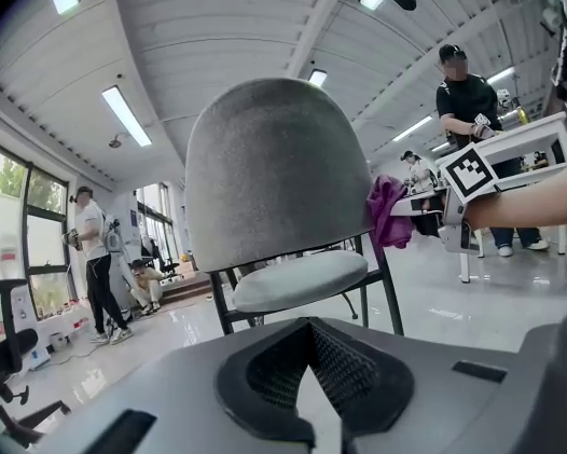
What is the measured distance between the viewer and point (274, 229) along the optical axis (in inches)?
9.39

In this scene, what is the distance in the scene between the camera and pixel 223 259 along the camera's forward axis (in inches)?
10.51

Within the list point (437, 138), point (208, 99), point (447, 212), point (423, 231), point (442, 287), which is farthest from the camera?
point (437, 138)

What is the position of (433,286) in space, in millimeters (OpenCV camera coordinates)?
(1167, 459, 911)

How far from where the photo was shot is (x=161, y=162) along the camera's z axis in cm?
322.1

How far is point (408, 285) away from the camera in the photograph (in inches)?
43.00

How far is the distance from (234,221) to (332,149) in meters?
0.187

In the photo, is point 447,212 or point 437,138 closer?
point 447,212

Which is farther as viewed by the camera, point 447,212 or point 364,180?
point 364,180

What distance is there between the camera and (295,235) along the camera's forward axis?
0.787 ft

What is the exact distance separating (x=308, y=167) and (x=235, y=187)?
110 millimetres

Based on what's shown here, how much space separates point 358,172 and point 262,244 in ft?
0.676

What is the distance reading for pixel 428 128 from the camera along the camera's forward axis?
12.097 feet

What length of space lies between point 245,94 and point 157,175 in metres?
4.428

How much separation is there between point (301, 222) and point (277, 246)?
50 mm

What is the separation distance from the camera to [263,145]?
0.723ft

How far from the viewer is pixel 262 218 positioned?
23.7cm

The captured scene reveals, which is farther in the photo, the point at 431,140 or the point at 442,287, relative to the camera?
the point at 431,140

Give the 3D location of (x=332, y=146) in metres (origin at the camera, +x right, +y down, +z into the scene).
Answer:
(0.074, -0.128, 0.235)

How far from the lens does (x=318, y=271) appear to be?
0.421 m

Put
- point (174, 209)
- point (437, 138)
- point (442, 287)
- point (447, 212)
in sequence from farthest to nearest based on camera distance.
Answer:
point (174, 209) > point (437, 138) > point (442, 287) > point (447, 212)

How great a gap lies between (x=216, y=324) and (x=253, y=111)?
176.5cm

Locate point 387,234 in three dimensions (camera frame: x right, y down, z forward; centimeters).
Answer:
(19.9, 1.3, 27.5)
